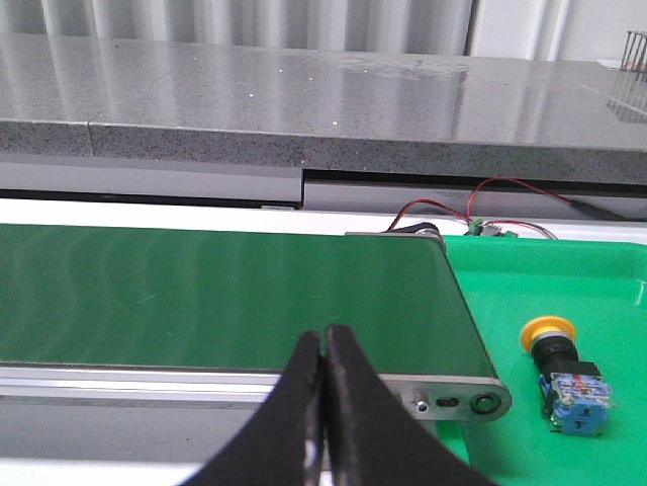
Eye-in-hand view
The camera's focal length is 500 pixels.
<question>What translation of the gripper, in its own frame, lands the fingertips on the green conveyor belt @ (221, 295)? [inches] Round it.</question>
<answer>Measured from the fingertips in the gripper frame, the green conveyor belt @ (221, 295) lies 3 in to the left, 3 in down and 7 in forward.</answer>
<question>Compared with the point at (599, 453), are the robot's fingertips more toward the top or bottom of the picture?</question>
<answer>The robot's fingertips are nearer the top of the picture than the point at (599, 453).</answer>
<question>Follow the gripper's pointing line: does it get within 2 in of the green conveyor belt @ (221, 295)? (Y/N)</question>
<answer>N</answer>
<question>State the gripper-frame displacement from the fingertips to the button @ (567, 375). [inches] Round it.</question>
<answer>Reaching the button @ (567, 375) means the fingers travel 6 in to the right, 5 in down and 7 in forward.</answer>
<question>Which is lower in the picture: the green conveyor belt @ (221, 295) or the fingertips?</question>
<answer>The fingertips are lower in the picture.</answer>
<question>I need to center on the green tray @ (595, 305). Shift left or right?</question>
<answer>To reach the green tray @ (595, 305), the hand has to go right.</answer>
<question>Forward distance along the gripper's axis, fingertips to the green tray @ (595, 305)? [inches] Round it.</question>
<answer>The approach depth from the fingertips to the green tray @ (595, 305) is about 11 in.</answer>
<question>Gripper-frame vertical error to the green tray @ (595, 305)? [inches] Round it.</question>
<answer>The up/down offset of the green tray @ (595, 305) from the tool axis, in the tool frame, is 6 in down.</answer>
